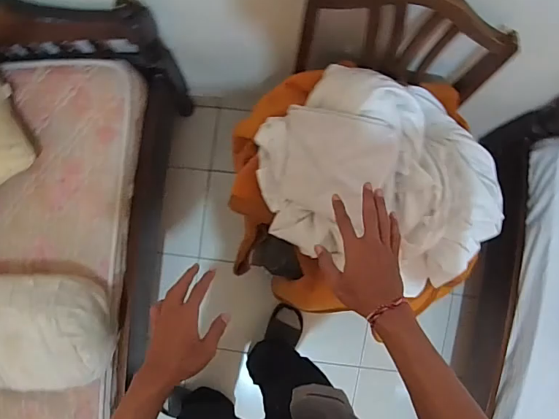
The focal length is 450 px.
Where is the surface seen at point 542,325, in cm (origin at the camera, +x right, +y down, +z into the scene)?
(67.0, 25.7, 96.5)

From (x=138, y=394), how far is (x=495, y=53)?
2.722 ft

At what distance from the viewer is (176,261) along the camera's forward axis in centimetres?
152.8

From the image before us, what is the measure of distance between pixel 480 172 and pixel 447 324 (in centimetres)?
75.0

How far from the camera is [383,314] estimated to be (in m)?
0.537

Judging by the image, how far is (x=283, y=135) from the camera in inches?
35.76

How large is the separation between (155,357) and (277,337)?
3.434 ft

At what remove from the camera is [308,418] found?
2.080 feet

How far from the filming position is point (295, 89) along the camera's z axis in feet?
3.131

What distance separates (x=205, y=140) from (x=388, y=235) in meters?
1.048

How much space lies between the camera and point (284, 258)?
1.040 m

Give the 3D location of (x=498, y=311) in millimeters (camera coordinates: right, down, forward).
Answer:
(620, 260, 1132)

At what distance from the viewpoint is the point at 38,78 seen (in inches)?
39.25

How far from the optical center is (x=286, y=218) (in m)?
0.961

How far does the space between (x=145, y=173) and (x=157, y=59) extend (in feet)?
0.964

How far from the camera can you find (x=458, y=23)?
2.238 feet

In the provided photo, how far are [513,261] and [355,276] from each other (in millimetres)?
770

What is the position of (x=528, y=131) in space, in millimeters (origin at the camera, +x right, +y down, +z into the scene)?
(698, -246, 1117)
